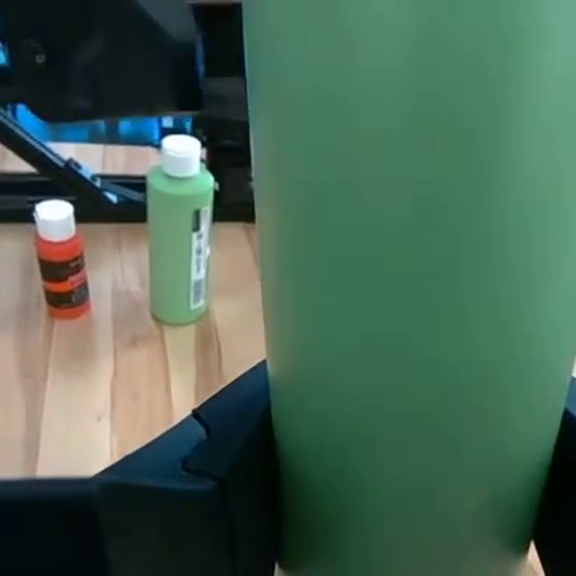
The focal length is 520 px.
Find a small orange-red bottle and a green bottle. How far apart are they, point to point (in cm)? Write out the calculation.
Small orange-red bottle: at (60, 239), depth ≈ 39.5 cm
Green bottle: at (180, 181), depth ≈ 38.8 cm
Difference across the image ≈ 10.4 cm
Depth difference = 39.5 - 38.8 = 0.7 cm
Straight-line distance = √(difference across the image² + depth difference²) = √(10.4² + 0.7²) = 10.4 cm
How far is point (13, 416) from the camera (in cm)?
35.9
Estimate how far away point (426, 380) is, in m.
0.061
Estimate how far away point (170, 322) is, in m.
0.456
